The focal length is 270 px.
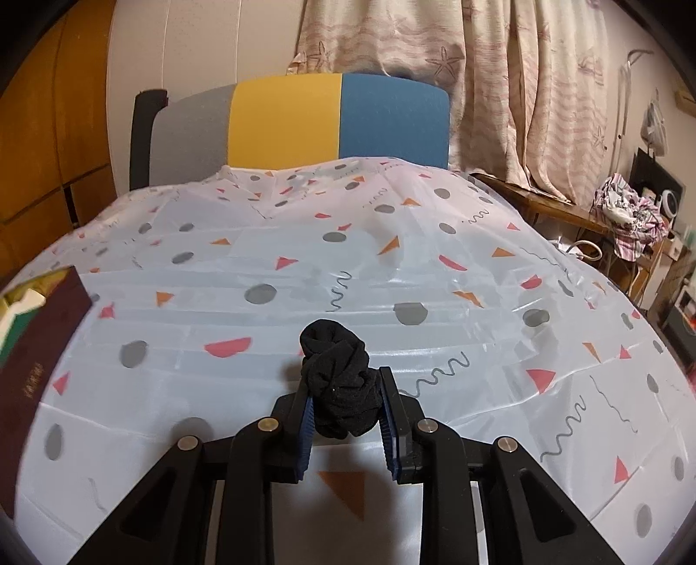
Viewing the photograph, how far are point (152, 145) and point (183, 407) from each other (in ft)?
3.60

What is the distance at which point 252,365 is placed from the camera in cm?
17.7

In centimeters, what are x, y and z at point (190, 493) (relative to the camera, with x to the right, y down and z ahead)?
(-3.9, 4.8, 4.6)

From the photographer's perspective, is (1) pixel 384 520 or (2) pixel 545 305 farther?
(2) pixel 545 305

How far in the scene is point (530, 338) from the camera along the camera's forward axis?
203 millimetres

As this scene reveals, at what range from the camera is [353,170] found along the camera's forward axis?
1.912ft

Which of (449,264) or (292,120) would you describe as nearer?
(449,264)

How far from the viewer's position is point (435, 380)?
6.87 inches

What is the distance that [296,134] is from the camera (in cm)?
71.8

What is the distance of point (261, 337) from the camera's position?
198 millimetres

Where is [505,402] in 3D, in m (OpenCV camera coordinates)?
(0.113, 0.070, 0.156)

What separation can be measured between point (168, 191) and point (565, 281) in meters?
0.83

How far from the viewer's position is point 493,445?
0.216ft

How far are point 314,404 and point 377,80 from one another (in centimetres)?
97.9

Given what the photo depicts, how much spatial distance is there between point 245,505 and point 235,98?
1.03m

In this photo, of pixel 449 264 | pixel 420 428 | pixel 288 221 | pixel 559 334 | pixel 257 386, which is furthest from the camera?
pixel 288 221

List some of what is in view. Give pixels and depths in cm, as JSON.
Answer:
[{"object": "chair", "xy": [305, 122], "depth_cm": 70.3}, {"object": "black scrunchie", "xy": [337, 378], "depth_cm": 10.1}, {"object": "table", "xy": [392, 270], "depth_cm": 27.7}]

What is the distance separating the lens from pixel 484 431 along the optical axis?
14.1 centimetres
